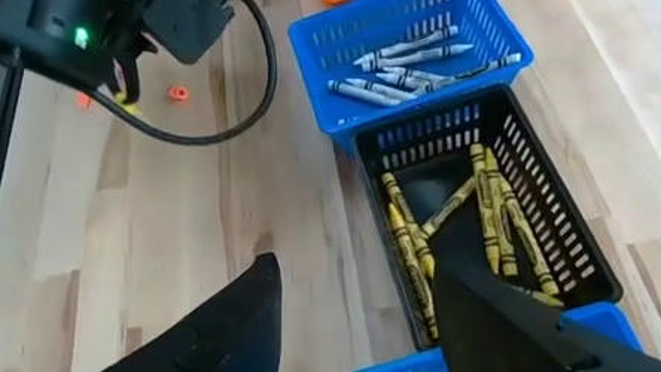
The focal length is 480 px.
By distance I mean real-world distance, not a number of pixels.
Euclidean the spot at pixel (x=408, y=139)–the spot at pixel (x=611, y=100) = 0.160 meters.
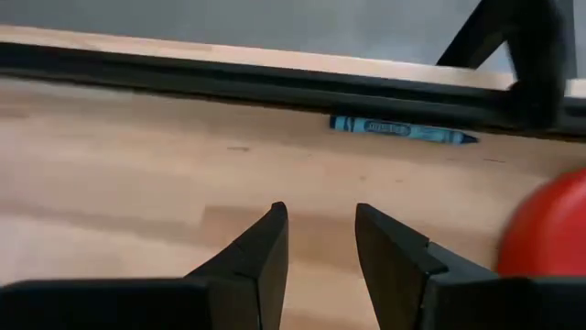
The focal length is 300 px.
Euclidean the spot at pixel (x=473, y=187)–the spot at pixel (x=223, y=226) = 0.157 meters.
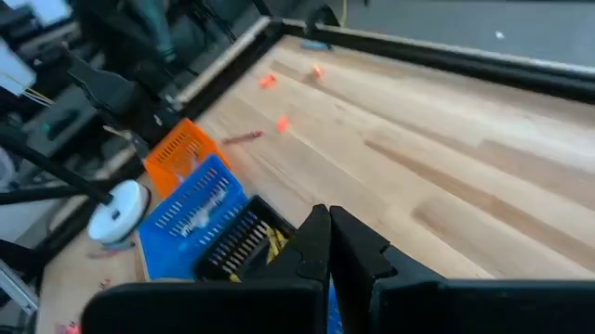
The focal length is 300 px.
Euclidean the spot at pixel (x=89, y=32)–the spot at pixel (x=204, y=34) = 3.663 meters.
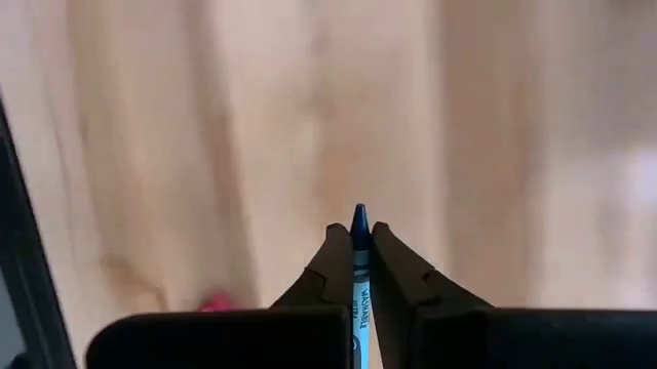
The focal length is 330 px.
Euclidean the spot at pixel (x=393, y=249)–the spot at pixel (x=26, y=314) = 0.181 meters.
